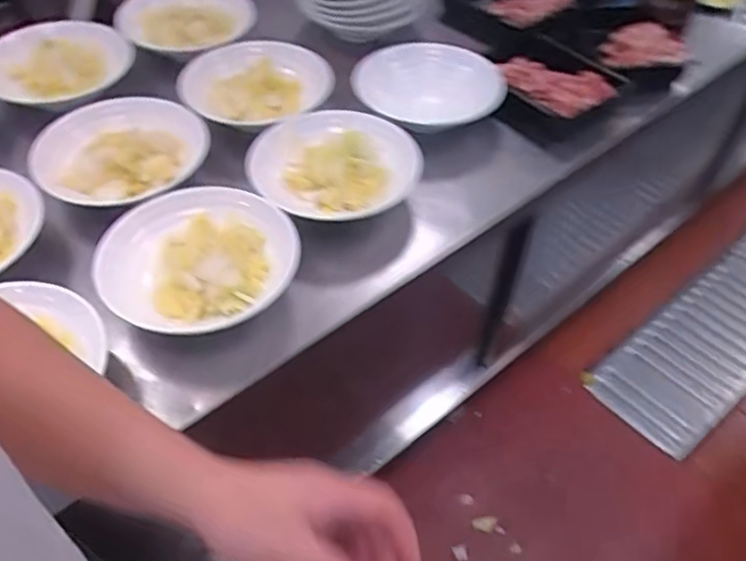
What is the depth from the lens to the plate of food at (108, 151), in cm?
83.8
